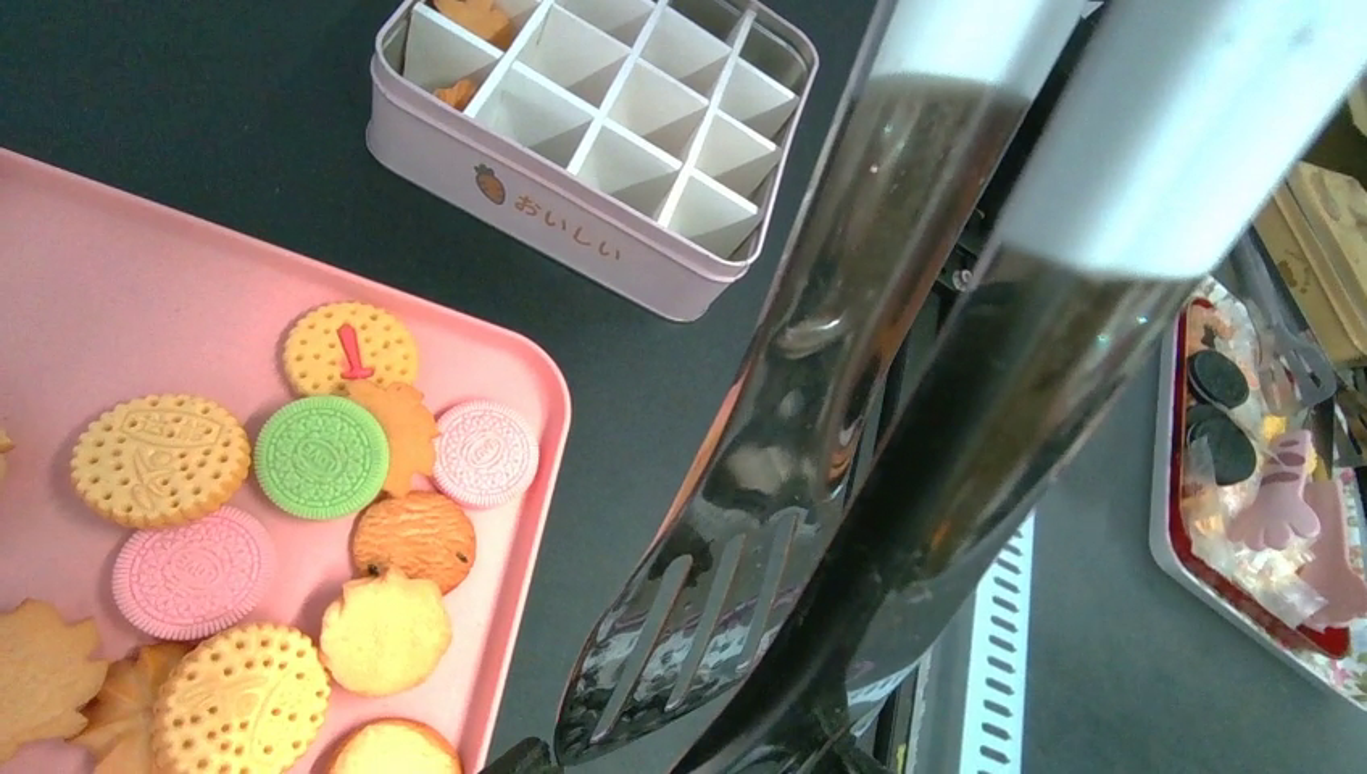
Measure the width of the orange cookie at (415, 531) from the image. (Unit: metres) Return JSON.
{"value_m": 0.043}

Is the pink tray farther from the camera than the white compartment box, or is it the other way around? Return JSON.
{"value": "white compartment box"}

